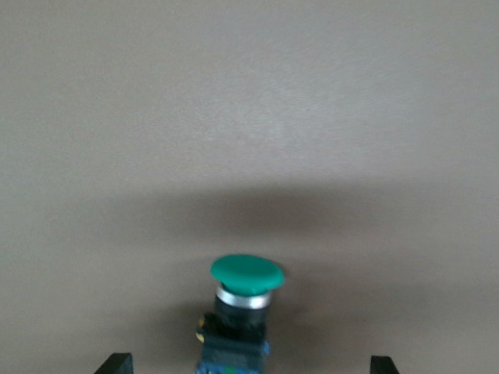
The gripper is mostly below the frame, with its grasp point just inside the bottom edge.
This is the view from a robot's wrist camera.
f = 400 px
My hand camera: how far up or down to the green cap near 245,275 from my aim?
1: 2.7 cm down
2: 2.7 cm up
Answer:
2
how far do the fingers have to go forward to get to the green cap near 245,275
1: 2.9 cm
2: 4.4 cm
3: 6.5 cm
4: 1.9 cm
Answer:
2
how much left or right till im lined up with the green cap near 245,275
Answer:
0.7 cm left.
